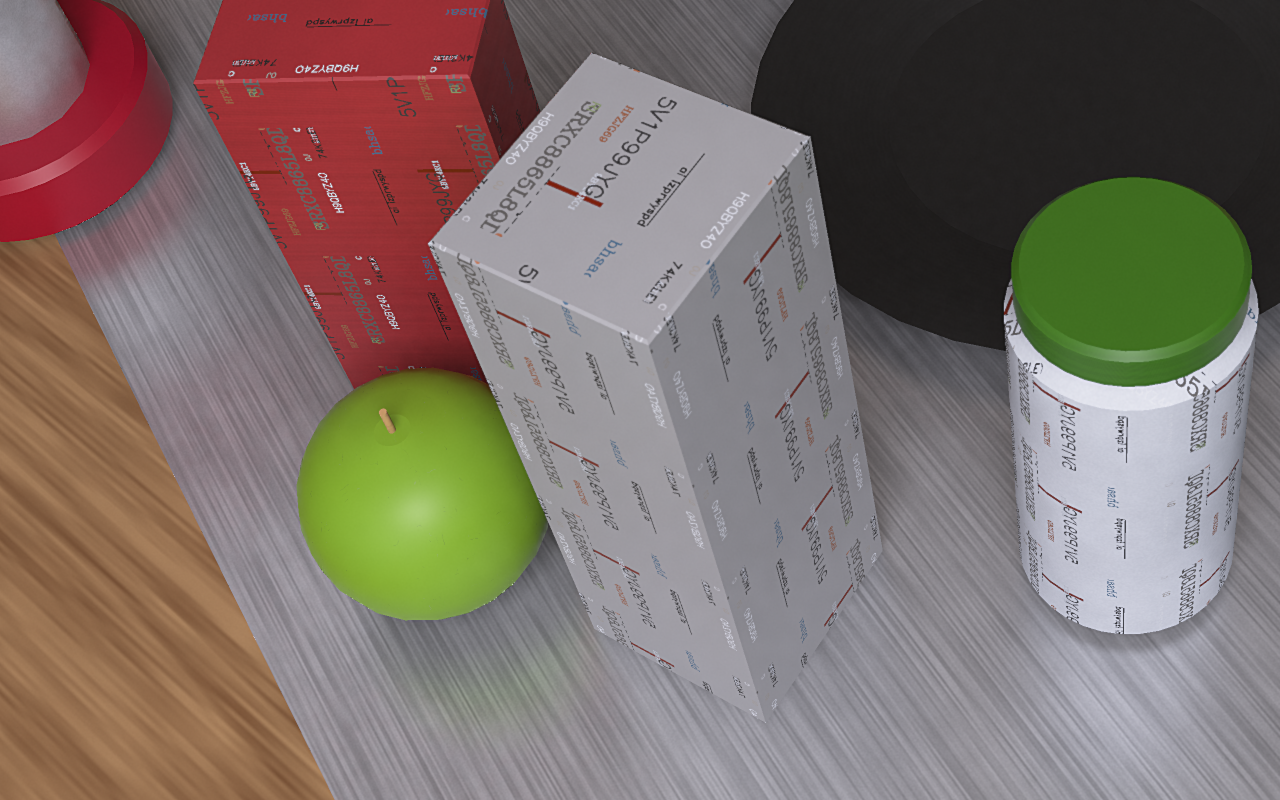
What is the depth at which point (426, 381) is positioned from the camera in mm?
646

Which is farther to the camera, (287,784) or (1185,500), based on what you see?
(287,784)

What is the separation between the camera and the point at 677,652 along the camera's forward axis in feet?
2.075

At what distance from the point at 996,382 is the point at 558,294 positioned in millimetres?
252

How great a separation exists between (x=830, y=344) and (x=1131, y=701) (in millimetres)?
156

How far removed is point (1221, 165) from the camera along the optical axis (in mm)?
720

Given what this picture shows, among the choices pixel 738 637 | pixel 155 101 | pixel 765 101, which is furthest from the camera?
pixel 155 101

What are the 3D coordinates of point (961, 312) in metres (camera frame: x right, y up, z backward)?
(0.110, 0.030, -0.693)

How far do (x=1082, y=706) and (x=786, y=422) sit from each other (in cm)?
14.4

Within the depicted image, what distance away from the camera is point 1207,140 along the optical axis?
0.727m

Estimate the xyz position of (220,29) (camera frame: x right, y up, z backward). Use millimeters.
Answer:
(-124, 110, -601)

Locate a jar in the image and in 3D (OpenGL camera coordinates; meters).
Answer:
(1129,399), at (0.126, 0.000, -0.523)

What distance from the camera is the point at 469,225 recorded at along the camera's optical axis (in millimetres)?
500

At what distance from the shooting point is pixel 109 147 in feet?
2.609

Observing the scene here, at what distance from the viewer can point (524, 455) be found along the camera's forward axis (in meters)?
0.577

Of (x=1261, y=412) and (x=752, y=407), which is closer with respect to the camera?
(x=752, y=407)

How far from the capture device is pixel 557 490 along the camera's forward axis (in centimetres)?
58.3

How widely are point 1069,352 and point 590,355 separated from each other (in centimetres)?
12.3
